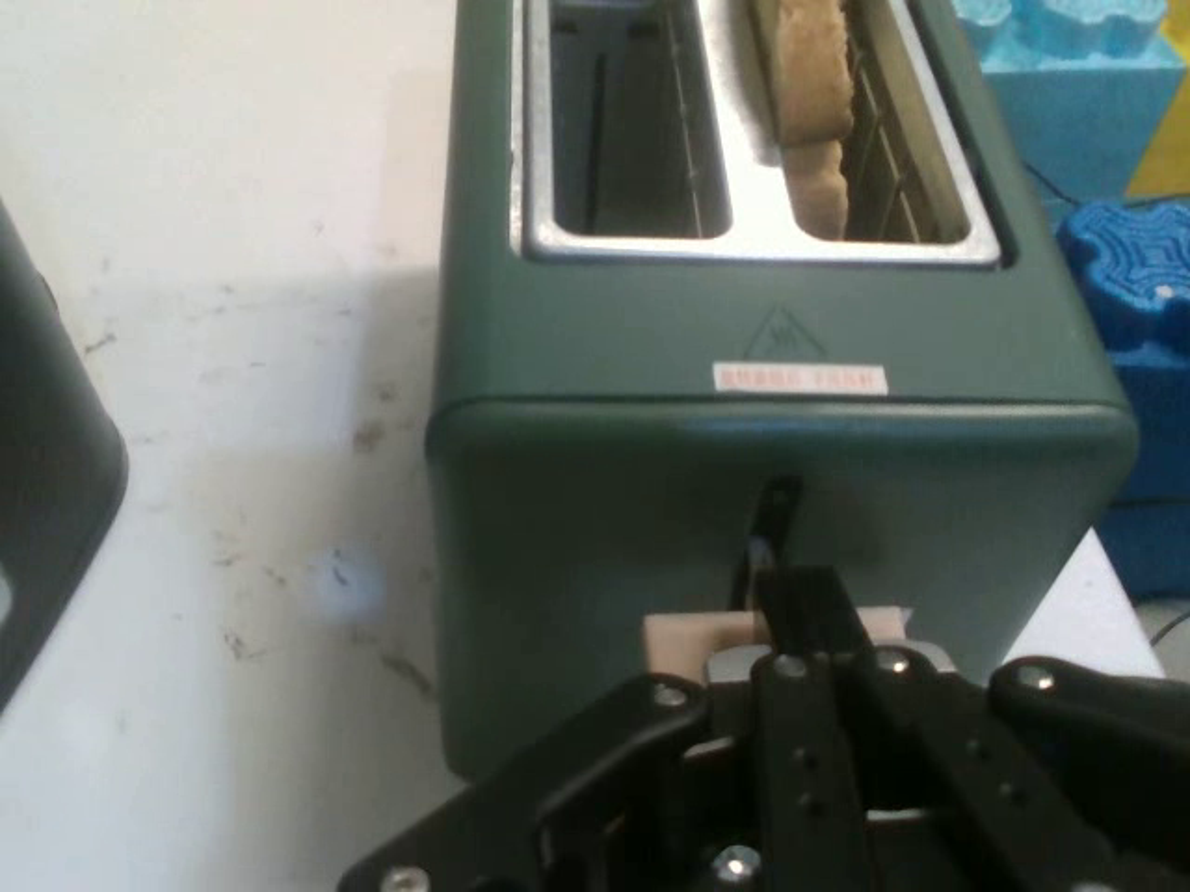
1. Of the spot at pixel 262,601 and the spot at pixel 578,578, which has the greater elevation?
spot at pixel 578,578
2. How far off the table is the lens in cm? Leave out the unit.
29.6
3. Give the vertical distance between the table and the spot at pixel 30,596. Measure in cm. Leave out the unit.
2.0
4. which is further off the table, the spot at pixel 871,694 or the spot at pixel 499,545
spot at pixel 871,694
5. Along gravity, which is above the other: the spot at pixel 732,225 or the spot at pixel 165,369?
spot at pixel 732,225
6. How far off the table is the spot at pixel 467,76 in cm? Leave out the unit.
15.4
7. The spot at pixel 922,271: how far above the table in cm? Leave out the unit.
15.7
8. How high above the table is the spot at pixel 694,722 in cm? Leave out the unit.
17.4
